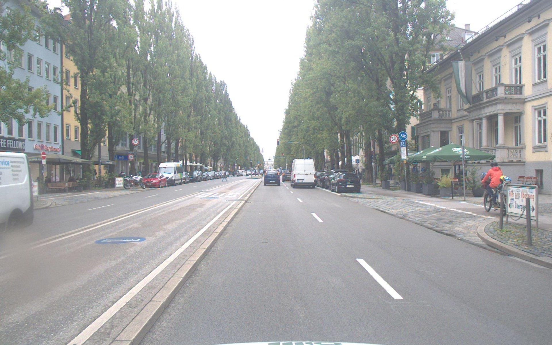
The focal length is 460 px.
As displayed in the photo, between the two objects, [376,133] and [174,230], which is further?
[376,133]

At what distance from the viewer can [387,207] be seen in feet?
63.2

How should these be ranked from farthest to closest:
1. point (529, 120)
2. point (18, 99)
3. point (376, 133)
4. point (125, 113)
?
point (125, 113) → point (376, 133) → point (529, 120) → point (18, 99)

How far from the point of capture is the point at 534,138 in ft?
94.3

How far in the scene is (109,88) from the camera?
39.6m

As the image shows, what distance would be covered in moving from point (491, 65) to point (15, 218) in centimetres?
3333

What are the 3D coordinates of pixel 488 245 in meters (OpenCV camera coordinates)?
(4.32, 1.51, 9.65)

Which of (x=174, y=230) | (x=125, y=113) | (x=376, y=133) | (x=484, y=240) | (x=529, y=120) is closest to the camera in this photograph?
(x=484, y=240)

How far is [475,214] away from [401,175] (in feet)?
63.9

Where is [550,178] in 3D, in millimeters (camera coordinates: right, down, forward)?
(15692, 473, 27003)

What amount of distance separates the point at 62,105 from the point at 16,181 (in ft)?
143

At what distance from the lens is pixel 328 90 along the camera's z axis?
57.9 m

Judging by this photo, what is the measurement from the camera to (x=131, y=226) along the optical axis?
12052 millimetres

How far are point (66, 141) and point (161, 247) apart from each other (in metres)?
46.9

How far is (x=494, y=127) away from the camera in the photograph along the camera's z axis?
34.1 m

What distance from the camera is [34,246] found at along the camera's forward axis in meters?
9.00

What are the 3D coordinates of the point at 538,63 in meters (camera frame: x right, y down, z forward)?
(15.83, -6.24, 28.53)

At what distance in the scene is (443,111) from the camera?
43.6 m

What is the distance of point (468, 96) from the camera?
31.8 m

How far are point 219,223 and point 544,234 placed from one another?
782 cm

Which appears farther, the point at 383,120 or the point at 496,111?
the point at 383,120

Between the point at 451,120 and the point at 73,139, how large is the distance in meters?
40.0

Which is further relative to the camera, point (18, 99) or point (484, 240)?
point (18, 99)
